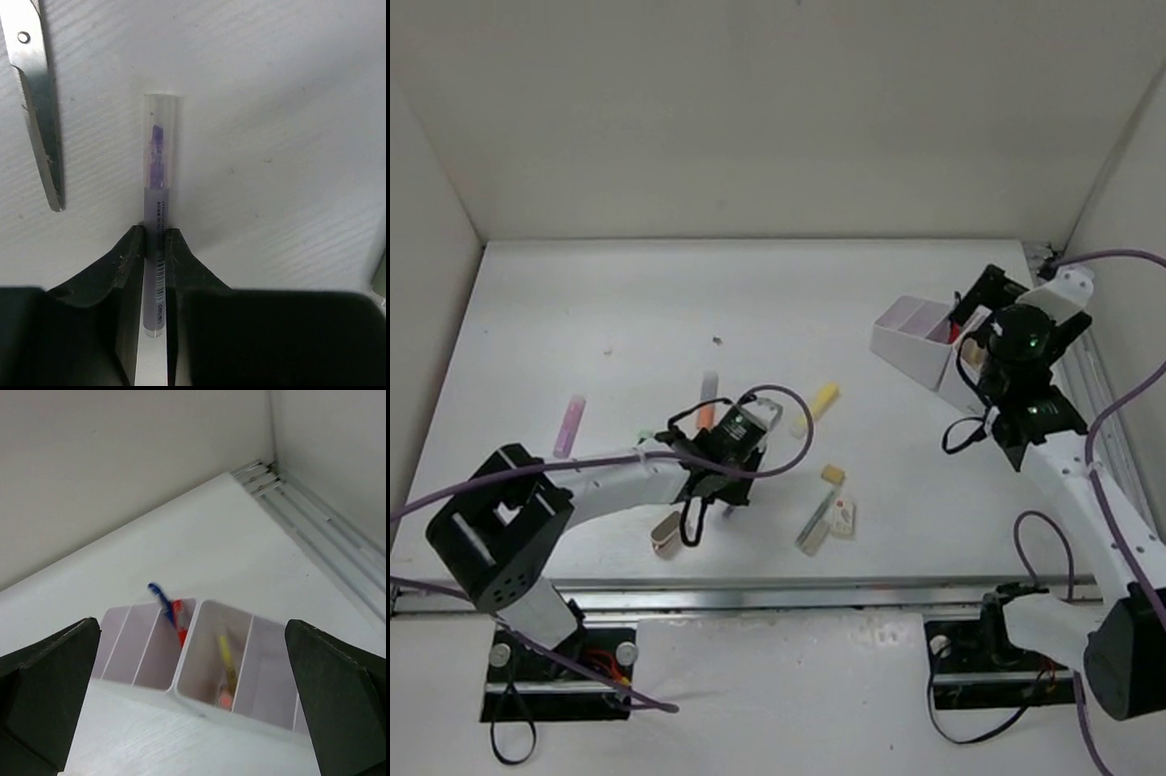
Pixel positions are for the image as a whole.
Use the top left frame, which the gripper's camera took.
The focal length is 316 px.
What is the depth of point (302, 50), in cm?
12.5
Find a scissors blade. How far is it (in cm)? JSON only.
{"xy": [41, 104], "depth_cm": 12.5}
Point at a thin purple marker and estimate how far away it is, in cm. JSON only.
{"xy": [157, 161], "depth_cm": 13.8}
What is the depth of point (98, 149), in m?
0.135
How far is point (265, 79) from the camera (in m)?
0.128
